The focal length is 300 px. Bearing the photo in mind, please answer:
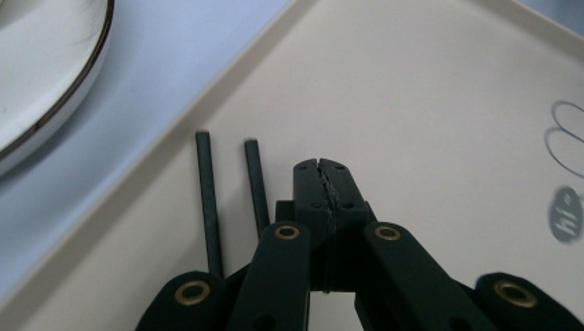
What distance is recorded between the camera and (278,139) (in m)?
0.147

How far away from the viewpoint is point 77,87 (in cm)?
11.4

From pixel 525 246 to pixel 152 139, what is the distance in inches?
7.43

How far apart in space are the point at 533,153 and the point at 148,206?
201mm

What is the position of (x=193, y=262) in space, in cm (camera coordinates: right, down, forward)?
(-4.1, 4.0, 12.3)

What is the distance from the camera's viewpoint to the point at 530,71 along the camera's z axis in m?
0.187

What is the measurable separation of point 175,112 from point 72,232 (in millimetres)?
68

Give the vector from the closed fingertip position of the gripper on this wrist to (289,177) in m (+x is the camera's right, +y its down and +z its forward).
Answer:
(-0.011, -0.002, 0.028)

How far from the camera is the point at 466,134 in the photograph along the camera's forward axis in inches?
6.44

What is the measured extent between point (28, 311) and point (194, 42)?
13.9 cm

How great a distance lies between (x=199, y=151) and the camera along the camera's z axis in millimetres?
138

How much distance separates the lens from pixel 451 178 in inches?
6.02

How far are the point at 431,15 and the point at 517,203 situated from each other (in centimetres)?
12.5

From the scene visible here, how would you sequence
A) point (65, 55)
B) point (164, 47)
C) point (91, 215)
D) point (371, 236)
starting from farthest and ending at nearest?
point (164, 47)
point (65, 55)
point (91, 215)
point (371, 236)

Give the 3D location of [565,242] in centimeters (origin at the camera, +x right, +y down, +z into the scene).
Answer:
(13.7, 3.8, 14.9)

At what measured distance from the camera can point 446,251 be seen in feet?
0.457

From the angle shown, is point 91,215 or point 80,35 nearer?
point 91,215

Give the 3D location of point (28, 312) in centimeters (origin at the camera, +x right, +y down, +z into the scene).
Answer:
(-9.4, 5.2, 10.6)

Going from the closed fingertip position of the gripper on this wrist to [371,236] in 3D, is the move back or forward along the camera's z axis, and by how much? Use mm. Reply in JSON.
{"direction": "back", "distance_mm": 44}

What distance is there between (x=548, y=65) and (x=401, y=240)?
20.3cm

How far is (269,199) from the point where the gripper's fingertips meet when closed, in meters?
0.031

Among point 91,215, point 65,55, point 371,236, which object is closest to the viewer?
point 371,236

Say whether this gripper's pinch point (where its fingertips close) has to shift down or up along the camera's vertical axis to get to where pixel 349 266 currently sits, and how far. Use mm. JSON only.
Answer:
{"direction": "down", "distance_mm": 19}

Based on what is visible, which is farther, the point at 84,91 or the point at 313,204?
the point at 84,91

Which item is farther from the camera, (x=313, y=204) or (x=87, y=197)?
(x=87, y=197)

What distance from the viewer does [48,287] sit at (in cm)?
10.9

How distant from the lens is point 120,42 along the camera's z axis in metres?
0.157
